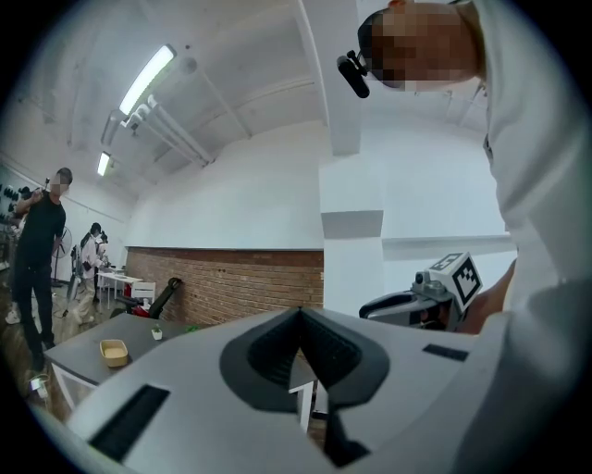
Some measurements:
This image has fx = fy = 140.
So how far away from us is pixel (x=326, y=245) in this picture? Approx. 100.4cm
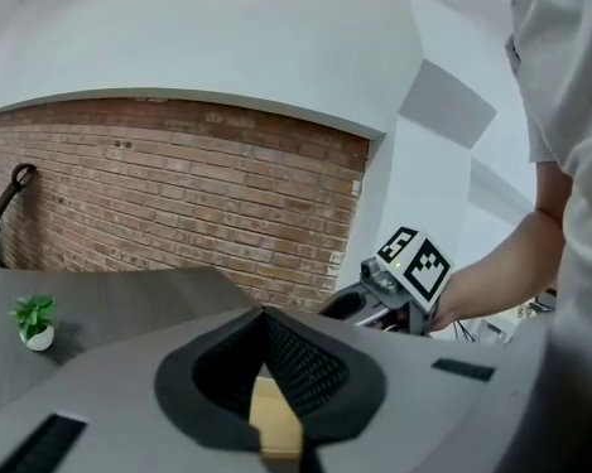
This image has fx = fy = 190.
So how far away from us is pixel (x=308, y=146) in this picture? Approx. 73.5cm
